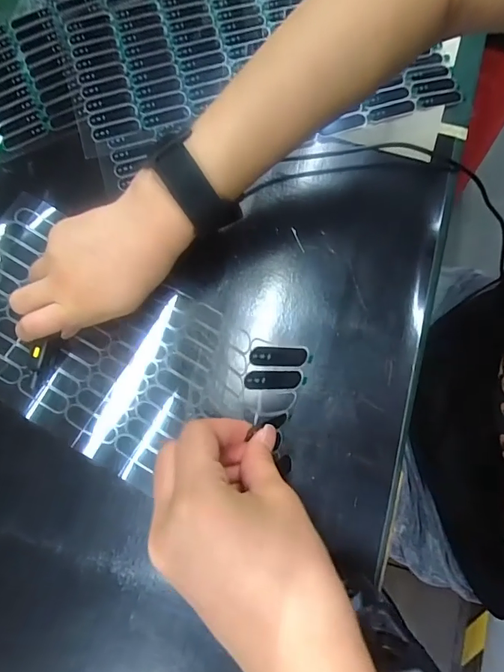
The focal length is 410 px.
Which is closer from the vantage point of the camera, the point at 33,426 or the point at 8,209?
the point at 33,426

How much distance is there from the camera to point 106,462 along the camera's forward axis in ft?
0.875

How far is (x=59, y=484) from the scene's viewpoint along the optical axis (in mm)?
260

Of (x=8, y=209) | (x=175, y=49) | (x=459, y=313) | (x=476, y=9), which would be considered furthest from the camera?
(x=459, y=313)

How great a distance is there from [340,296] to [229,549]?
0.696ft

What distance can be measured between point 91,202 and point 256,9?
222 millimetres

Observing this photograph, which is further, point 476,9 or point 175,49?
point 175,49

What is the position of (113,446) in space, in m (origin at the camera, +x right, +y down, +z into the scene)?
(-0.095, 0.076, 0.270)

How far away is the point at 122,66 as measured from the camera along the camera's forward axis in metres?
0.347

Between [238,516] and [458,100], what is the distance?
0.376 m

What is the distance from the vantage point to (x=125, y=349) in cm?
28.9

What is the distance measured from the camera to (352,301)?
0.309 metres

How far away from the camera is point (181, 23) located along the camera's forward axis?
0.358m

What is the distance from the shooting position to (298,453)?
27.3cm

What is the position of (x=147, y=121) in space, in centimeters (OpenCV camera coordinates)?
(-8.7, -17.5, 34.1)

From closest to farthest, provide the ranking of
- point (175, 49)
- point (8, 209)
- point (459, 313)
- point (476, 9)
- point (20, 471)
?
point (476, 9)
point (20, 471)
point (8, 209)
point (175, 49)
point (459, 313)

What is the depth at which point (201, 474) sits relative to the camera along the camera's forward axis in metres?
0.156

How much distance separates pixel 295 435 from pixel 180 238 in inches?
5.85

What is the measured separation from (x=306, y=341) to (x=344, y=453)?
8.1 cm

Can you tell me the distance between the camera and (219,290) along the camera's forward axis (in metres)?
0.307

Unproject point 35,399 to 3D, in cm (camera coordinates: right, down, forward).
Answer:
(-15.1, 4.5, 27.4)

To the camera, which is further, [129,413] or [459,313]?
[459,313]

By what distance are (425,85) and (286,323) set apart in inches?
9.20
